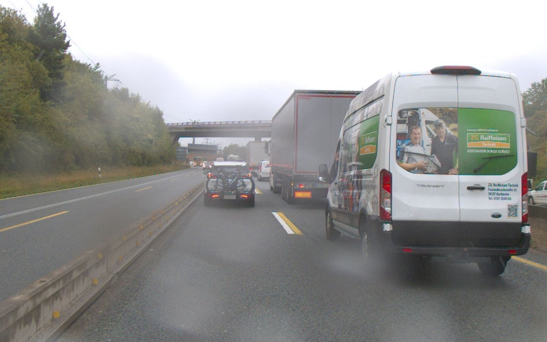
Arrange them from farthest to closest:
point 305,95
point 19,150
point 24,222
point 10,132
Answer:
point 19,150 → point 10,132 → point 305,95 → point 24,222

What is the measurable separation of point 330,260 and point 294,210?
35.5 feet

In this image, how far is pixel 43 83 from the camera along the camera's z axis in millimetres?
43729

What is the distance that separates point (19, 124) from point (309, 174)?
2377 centimetres

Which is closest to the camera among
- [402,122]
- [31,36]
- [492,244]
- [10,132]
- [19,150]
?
[492,244]

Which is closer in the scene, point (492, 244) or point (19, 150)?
point (492, 244)

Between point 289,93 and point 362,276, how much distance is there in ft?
41.8

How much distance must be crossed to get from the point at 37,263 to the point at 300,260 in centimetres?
404

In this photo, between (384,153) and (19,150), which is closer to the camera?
(384,153)

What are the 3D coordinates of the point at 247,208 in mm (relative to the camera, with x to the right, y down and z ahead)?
(-890, 1222, 20573)

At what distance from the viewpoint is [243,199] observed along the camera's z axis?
65.7ft

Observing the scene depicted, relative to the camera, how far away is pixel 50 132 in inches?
1461

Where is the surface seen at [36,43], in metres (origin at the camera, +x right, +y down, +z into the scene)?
(-20.79, -10.66, 51.40)

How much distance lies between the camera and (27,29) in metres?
49.6

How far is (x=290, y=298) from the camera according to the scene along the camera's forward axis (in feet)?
23.1

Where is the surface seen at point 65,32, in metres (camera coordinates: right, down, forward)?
(-18.88, -11.94, 53.25)

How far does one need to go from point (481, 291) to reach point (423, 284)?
69 cm

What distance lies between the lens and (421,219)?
24.8 feet

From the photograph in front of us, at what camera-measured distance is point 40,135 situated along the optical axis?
36767mm

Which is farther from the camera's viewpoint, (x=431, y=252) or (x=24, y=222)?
(x=24, y=222)

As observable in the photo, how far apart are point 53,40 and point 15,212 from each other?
38.8 metres

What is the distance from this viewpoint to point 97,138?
55399 millimetres

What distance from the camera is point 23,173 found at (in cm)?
3527
